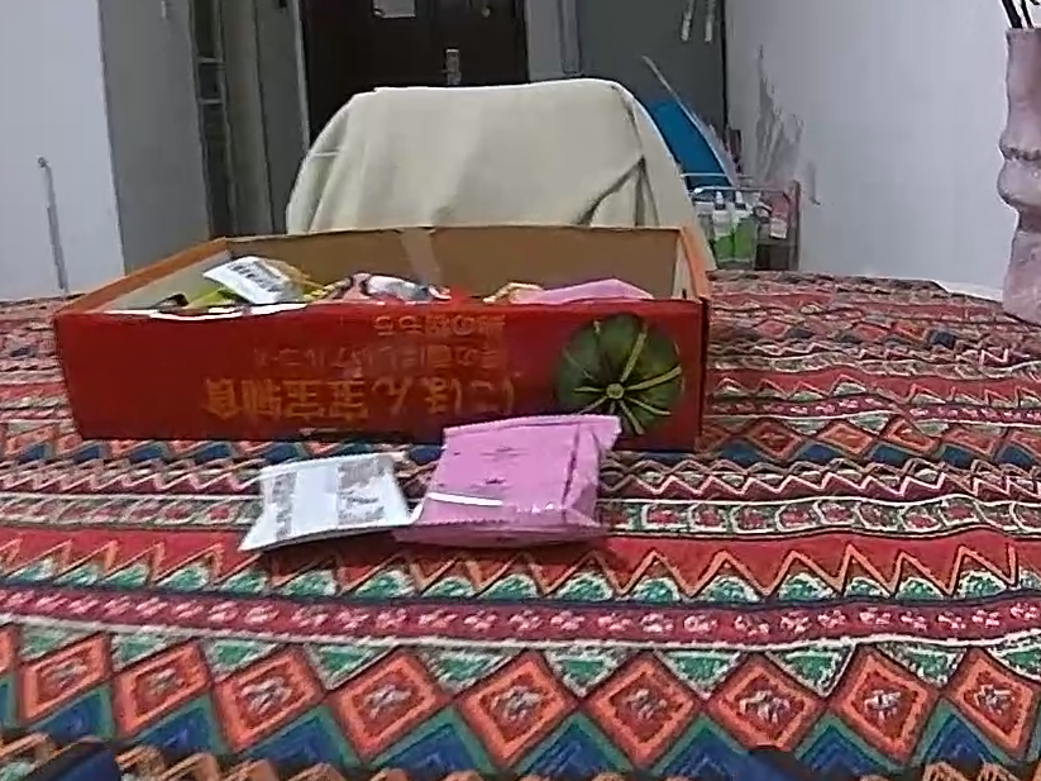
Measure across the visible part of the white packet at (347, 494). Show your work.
Physical size ≈ 5.5 cm
Edge pixels: (258, 509), (400, 486)
Apparent size = sqrt((400 - 258)^2 + (509 - 486)^2) = 144 px
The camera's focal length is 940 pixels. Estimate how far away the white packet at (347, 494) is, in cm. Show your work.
Depth = focal length * physical size / apparent size = 940 * 5.5 / 144 = 35.9 cm
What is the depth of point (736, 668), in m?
0.262
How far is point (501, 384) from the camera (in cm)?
40.8
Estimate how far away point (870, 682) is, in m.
0.248
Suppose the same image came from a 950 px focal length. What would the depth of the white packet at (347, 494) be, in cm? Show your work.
Depth = focal length * physical size / apparent size = 950 * 5.5 / 144 = 36.3 cm
